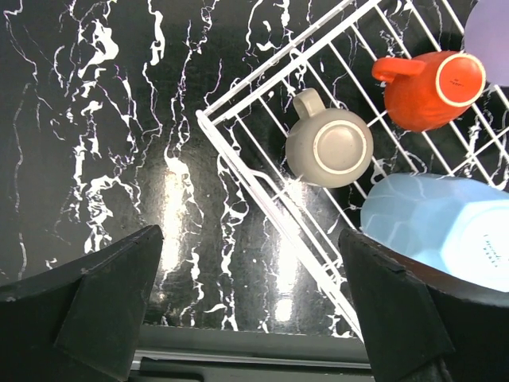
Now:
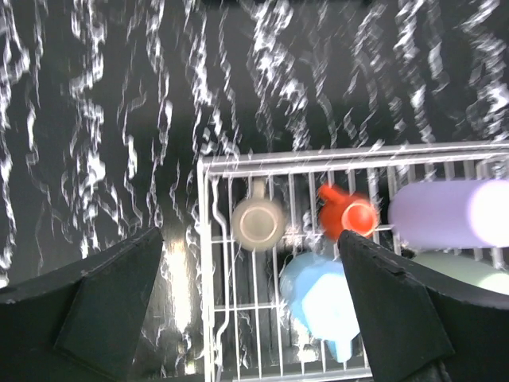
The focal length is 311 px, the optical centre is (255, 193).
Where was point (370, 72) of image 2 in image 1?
out of view
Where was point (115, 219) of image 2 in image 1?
[125, 119]
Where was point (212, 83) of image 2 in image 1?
out of view
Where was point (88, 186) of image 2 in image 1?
[92, 66]
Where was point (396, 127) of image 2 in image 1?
out of view
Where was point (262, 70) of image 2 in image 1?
out of view
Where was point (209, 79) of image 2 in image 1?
out of view
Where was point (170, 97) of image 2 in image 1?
out of view
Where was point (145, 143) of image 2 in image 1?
[180, 18]
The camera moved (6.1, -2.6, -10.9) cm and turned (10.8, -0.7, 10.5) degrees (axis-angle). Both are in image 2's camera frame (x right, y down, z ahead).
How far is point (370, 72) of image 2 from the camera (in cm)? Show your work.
In image 1: out of view, so can't triangulate
Estimated depth ~ 46.4 cm
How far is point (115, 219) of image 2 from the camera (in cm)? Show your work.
In image 1: (125, 119)
Lens distortion: small
Without the rotation = (125, 119) rotated by (-10.8, 0.7, -10.5) degrees = (126, 203)
Shift in y = 203 - 219 = -16 px
Pixels from centre = 203 - 193 = 10 px
Depth = (focal length * move down - pixels from centre * move ahead) / shift = (311 * (-2.6) - 10 * (-10.9)) / (-16) = (-808.6 - (-109)) / (-16) = -699.6 / (-16) = 43.7 cm
